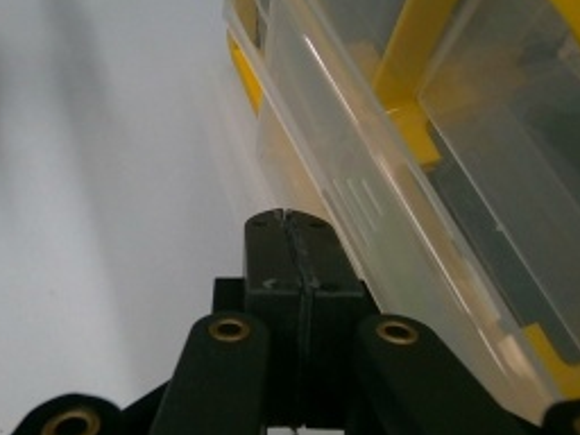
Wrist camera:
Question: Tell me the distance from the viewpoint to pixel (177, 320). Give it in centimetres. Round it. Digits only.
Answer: 27

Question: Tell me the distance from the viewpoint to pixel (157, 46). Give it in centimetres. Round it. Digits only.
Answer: 34

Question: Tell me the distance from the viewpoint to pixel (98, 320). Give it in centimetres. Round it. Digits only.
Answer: 26

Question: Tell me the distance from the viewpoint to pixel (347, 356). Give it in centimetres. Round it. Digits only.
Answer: 8

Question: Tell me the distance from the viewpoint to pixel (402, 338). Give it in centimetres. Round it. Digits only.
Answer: 8

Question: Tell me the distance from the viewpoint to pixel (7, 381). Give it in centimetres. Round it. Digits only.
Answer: 24

